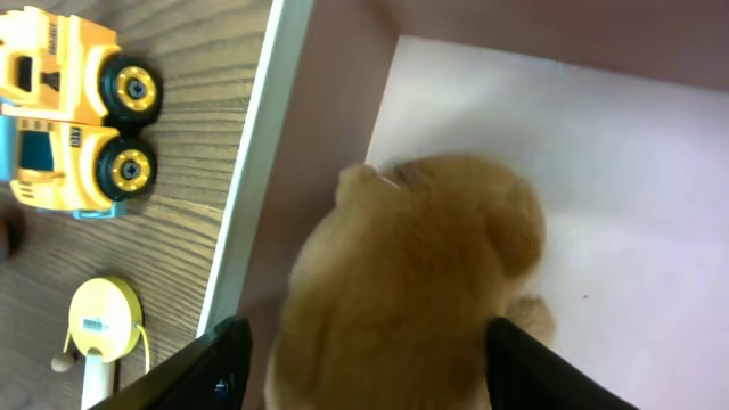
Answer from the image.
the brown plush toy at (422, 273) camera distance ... 93 millimeters
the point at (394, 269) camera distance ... 93 millimeters
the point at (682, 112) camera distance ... 135 millimeters
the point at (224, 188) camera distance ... 200 millimeters
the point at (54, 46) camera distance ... 166 millimeters
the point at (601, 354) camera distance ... 148 millimeters
